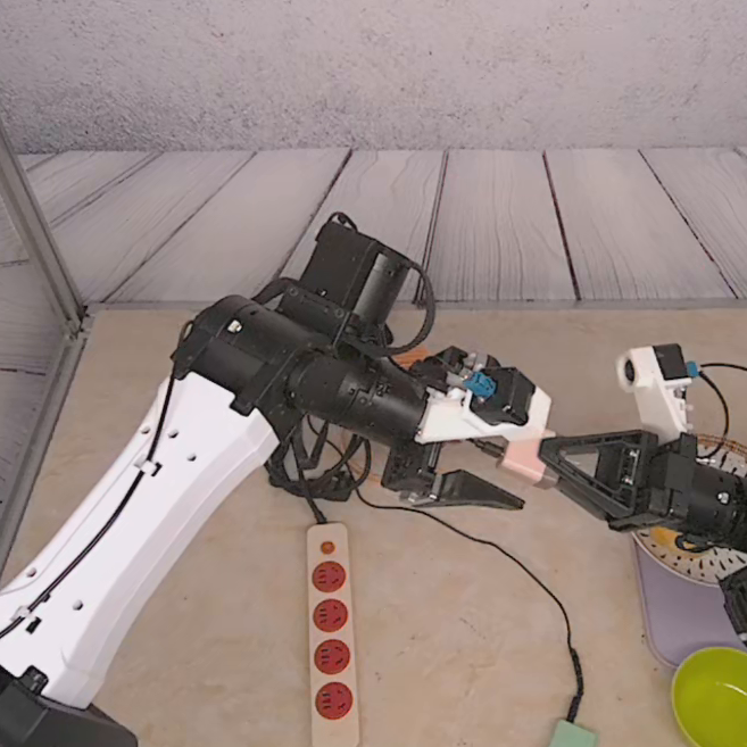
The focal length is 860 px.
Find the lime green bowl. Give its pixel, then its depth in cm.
(735, 710), 86.6 cm
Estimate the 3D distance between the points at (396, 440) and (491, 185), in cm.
60.7
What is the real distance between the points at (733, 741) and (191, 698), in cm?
54.1
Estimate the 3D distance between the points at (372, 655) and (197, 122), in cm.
66.0
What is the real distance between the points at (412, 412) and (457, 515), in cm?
45.8
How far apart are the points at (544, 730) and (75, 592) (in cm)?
56.0
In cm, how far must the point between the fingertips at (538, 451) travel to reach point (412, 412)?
11.2
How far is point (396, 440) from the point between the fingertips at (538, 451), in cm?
11.5
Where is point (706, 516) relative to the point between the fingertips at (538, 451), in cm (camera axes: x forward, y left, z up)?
0.0, -12.6, -4.8
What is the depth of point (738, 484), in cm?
65.8
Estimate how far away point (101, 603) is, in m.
0.436
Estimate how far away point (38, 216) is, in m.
1.132
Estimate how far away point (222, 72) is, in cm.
100.2
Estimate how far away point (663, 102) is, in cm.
102.8
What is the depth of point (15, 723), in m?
0.404
